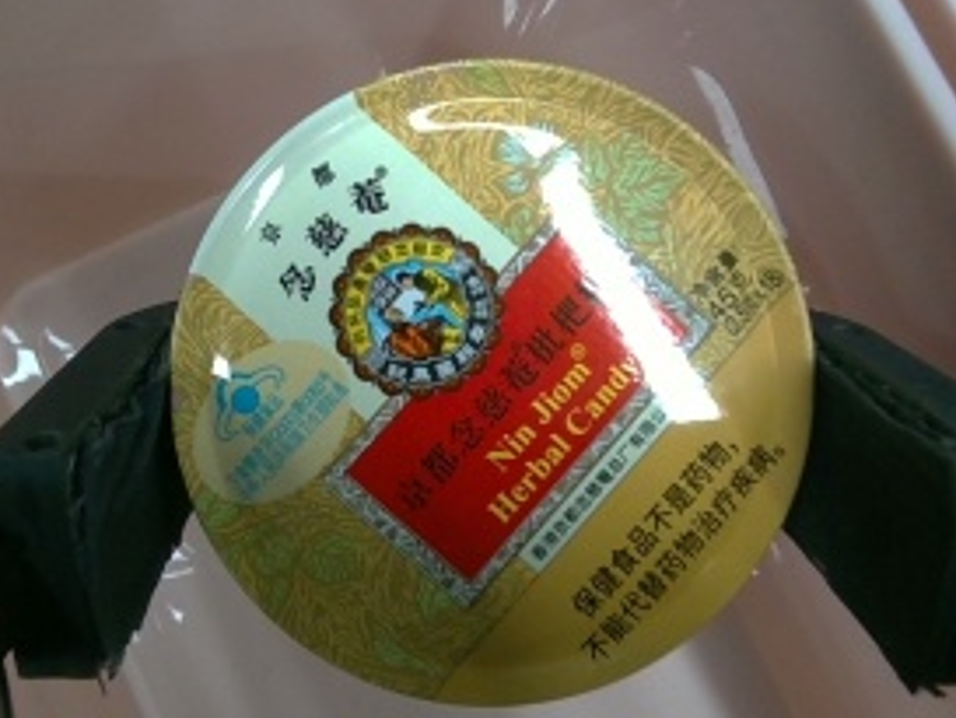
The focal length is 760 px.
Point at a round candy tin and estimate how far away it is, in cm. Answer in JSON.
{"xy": [495, 341], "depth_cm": 7.7}
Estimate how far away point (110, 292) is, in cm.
19.7
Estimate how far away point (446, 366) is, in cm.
7.7
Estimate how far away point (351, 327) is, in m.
0.077
